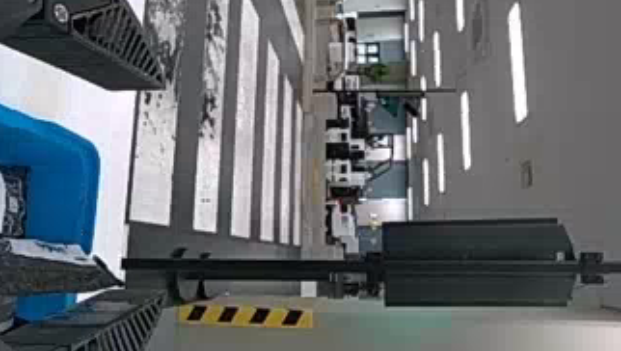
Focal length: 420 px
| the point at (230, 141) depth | 11.1 feet. |
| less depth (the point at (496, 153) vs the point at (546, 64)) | The point at (546, 64). |
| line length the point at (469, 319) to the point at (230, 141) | 7.1 feet. |
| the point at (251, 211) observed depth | 13.0 feet. |
